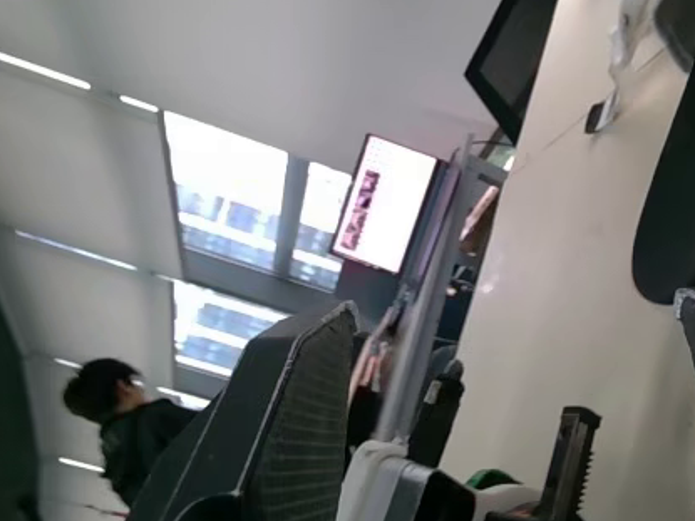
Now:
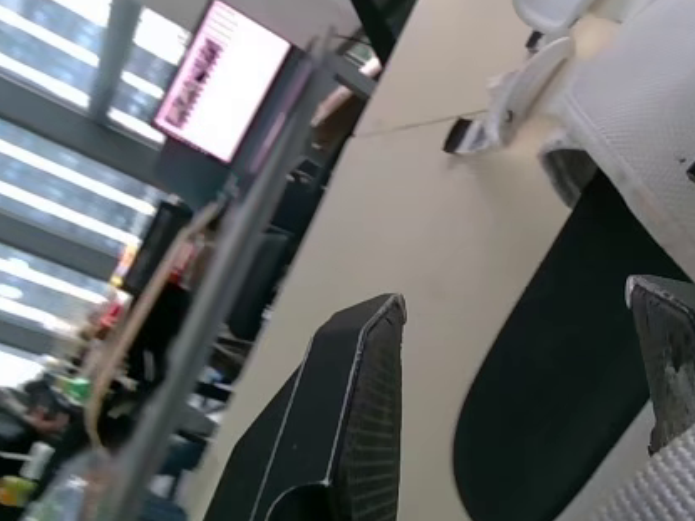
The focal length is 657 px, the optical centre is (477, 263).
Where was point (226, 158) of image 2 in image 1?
[396, 269]
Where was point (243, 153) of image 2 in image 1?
[410, 261]
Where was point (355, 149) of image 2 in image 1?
[511, 184]
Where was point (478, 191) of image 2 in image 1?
[616, 138]
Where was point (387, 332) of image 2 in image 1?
on the gripper
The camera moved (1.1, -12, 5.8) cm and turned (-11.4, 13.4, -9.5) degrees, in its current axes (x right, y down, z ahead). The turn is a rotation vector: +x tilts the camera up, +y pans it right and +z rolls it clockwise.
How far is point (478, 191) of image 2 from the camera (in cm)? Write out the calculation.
In image 1: (616, 138)
Lens distortion: small
With the camera's turn undone = (616, 138) rotated by (11.4, -13.4, 9.5) degrees = (494, 14)
Disparity in y = 14 - 191 = -177 px
Pixels from centre = 14 - 263 = -249 px
Depth = (focal length × move down - pixels from centre × move ahead) / disparity = (657 × (-12) - (-249) × 5.8) / (-177) = (-7884 - (-1444.2)) / (-177) = -6439.8 / (-177) = 36.4 cm
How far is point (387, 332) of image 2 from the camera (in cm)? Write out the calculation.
In image 1: it moves with the camera, so can't triangulate
Estimated depth ≈ 9.1 cm
